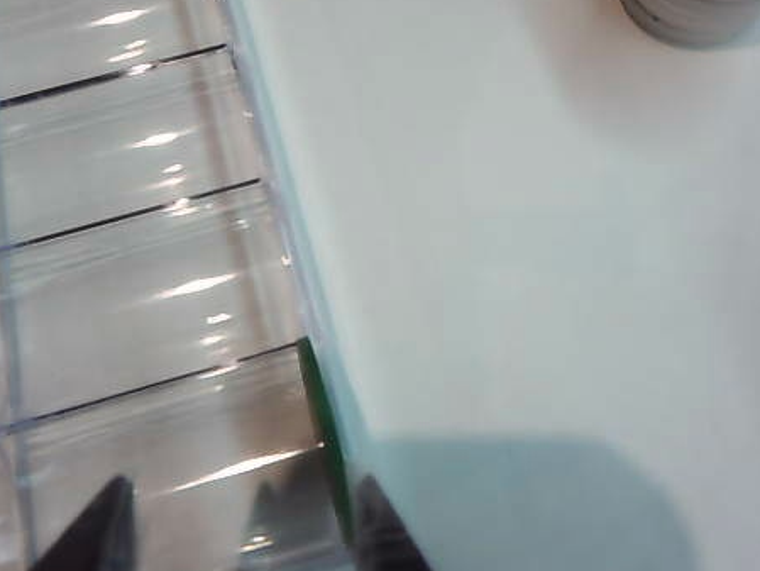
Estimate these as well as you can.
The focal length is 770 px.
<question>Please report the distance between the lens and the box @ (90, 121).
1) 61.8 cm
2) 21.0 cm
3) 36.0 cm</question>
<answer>2</answer>
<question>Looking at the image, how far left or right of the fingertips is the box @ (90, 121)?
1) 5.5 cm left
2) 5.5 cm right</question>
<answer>1</answer>
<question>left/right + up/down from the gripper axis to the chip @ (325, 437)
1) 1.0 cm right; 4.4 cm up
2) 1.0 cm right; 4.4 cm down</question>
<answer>2</answer>
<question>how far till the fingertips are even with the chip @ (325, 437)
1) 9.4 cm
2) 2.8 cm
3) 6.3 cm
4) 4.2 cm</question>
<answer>4</answer>
